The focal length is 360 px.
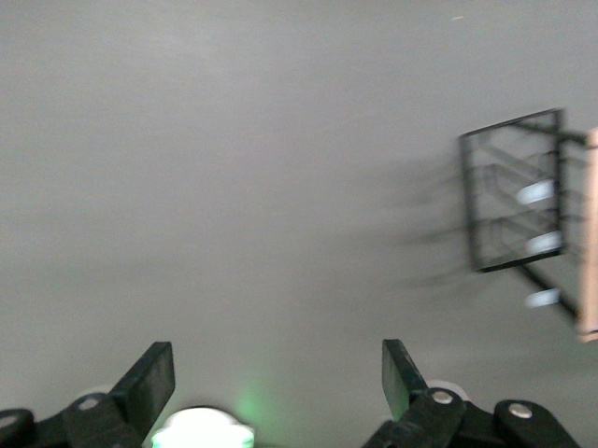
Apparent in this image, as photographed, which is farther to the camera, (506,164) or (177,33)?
(506,164)

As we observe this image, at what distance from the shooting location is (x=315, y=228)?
1.873 ft

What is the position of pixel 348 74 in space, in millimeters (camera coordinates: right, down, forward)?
(62, -209, 489)

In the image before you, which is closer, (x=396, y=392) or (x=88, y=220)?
(x=396, y=392)

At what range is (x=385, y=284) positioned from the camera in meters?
0.60

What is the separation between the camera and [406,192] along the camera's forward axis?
1.789ft

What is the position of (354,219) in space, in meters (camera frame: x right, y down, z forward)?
(0.082, -0.013, 0.564)

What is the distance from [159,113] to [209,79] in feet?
0.29

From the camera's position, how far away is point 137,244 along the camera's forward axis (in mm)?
590

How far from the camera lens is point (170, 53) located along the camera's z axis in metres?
0.49

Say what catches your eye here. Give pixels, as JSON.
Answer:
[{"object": "black wire cup holder", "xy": [513, 191]}]

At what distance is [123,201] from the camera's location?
1.853ft

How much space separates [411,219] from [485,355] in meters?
0.30

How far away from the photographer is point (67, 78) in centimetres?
50.2

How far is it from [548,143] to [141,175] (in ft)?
1.97

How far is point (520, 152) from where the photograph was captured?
51.7 cm

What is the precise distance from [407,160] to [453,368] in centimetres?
40.1

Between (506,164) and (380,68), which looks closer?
(380,68)
